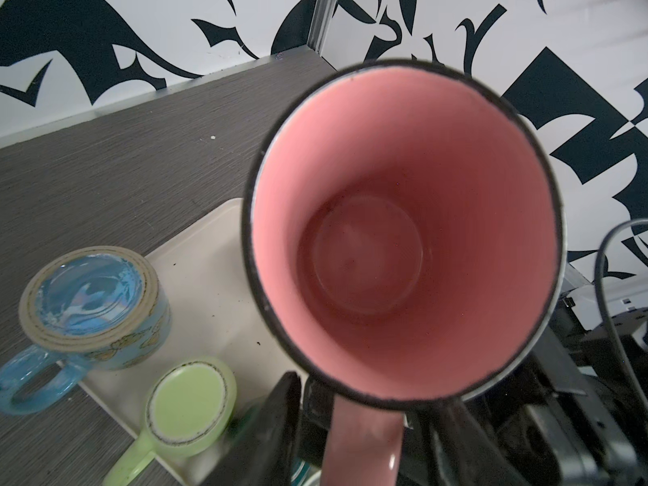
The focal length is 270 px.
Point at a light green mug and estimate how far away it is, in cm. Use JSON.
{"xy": [190, 402], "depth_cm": 22.5}
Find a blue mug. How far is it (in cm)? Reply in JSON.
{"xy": [93, 302], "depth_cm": 21.8}
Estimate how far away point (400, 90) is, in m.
0.080
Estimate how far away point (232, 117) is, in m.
0.511
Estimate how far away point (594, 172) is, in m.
0.586
